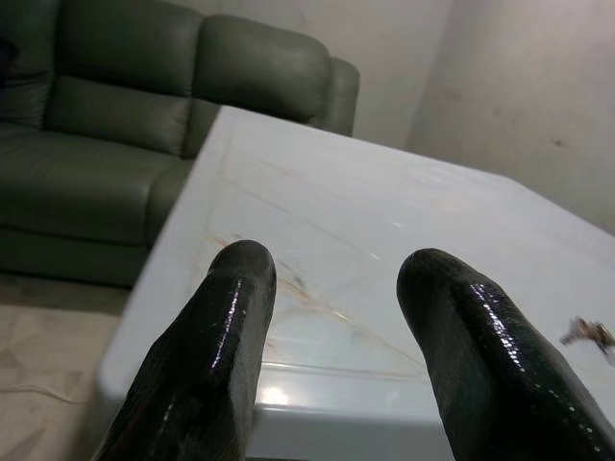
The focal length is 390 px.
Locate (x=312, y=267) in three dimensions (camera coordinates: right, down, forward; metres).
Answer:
(0.001, 0.034, 0.332)

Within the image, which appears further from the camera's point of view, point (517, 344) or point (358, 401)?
point (358, 401)

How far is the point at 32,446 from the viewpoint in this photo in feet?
2.671

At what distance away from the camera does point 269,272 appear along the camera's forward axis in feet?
0.302

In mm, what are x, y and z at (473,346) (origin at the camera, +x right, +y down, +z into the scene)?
(28, 20, 67)

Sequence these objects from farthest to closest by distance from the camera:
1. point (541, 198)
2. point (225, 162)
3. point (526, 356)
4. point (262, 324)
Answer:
point (541, 198) > point (225, 162) > point (262, 324) > point (526, 356)

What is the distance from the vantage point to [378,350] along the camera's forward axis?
0.840ft

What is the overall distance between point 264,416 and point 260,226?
0.699 feet

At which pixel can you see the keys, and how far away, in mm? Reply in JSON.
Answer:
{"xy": [587, 332], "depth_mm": 350}

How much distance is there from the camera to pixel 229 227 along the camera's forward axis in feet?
1.182

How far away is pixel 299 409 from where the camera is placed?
0.197m

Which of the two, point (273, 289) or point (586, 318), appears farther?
point (586, 318)

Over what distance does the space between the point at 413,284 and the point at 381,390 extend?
152 millimetres

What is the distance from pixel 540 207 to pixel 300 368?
0.746 meters

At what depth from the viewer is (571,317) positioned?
369mm

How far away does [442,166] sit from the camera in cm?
89.0

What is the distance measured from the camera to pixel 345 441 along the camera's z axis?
7.83 inches

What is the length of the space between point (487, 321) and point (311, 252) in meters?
0.292
